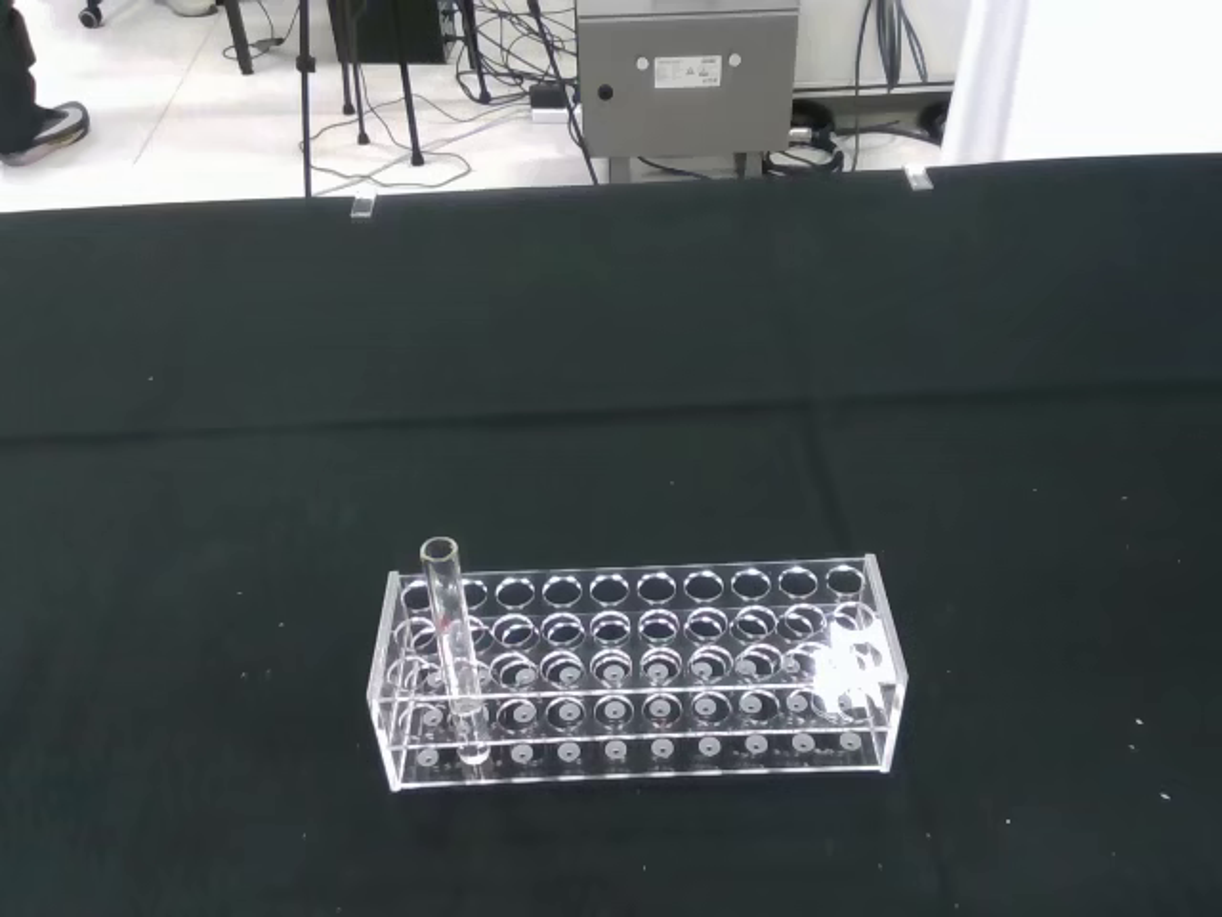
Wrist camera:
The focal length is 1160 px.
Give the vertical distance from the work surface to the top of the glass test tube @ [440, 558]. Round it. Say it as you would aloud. six inches
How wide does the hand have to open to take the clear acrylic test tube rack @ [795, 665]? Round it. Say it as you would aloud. four inches
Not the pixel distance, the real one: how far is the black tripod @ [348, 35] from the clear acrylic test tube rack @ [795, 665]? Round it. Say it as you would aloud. eighty-four inches
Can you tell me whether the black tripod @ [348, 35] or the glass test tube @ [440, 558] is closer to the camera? the glass test tube
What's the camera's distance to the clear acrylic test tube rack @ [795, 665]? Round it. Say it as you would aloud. twenty-three inches
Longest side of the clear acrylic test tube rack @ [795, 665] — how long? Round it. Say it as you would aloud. ten inches
